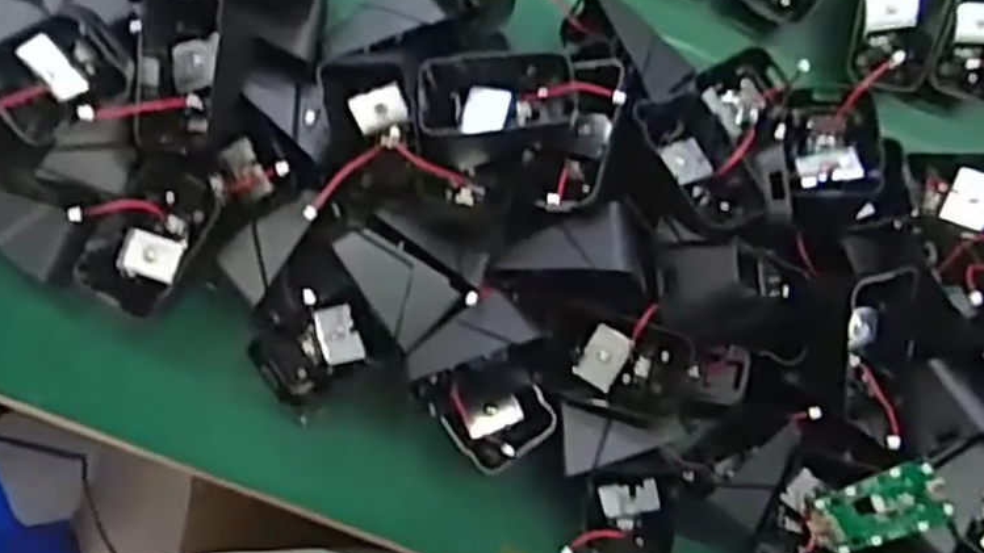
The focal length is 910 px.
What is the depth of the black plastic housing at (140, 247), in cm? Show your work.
Opposite edges: (191, 159), (110, 306)
Actual span ≈ 7.9 cm
Span in pixels = √((191 - 110)² + (306 - 159)²) = 168 px
Depth = focal length · actual span / span in pixels = 910 · 7.9 / 168 = 42.8 cm
